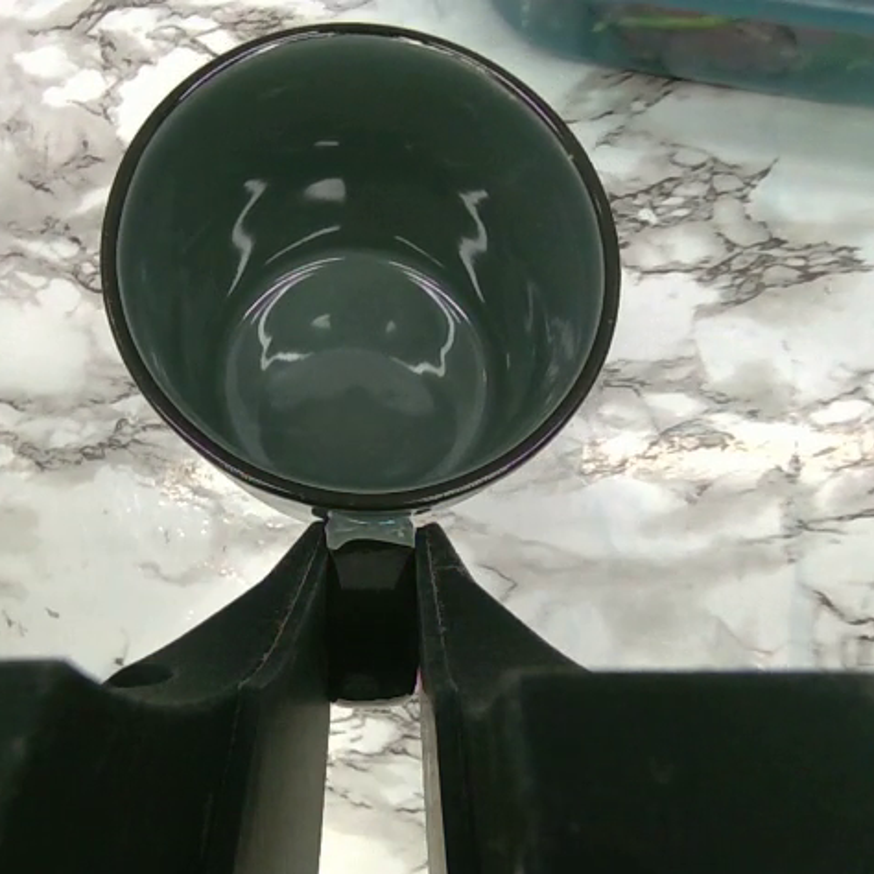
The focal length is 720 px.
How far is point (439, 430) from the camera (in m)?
0.171
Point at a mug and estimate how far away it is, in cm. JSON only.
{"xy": [360, 271], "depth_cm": 17.4}
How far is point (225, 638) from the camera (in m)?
0.087
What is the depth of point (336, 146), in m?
0.152
